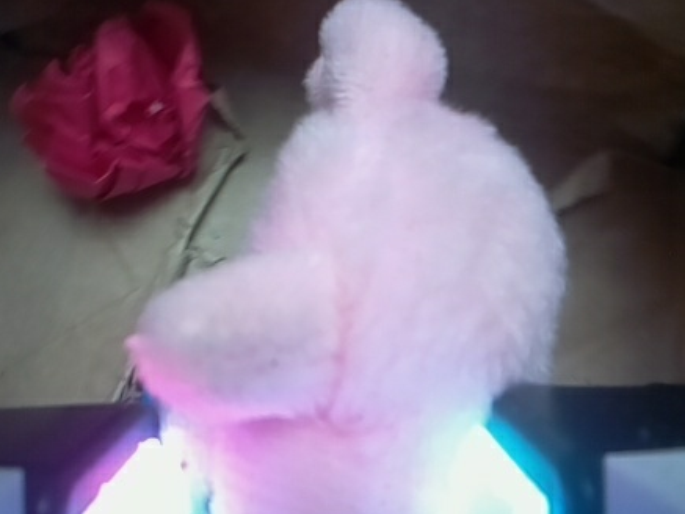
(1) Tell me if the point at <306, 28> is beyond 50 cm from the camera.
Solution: No
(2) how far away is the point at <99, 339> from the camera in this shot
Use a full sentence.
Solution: The point at <99, 339> is at a depth of 16 cm.
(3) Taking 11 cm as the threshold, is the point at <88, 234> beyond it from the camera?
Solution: Yes
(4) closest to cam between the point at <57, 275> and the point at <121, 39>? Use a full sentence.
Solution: Comparing how far the point at <57, 275> and the point at <121, 39> are from the camera, the nearer is the point at <121, 39>.
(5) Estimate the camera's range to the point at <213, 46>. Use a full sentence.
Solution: Seen from the camera, the point at <213, 46> lies at a depth of 19 cm.
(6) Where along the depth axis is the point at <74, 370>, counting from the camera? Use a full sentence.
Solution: Looking through the camera, the point at <74, 370> is about 16 cm away.
